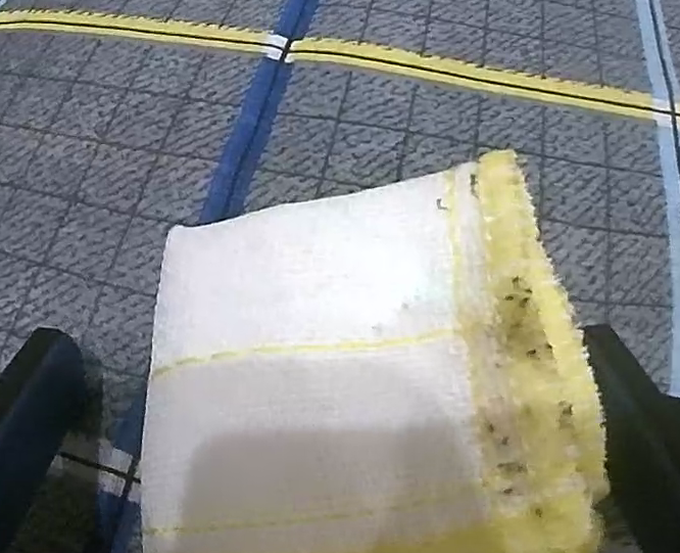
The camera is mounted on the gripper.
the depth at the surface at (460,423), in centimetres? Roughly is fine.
About 8 centimetres.
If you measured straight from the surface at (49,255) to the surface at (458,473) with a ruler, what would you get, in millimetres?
About 97 millimetres.
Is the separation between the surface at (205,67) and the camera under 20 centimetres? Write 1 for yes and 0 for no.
1
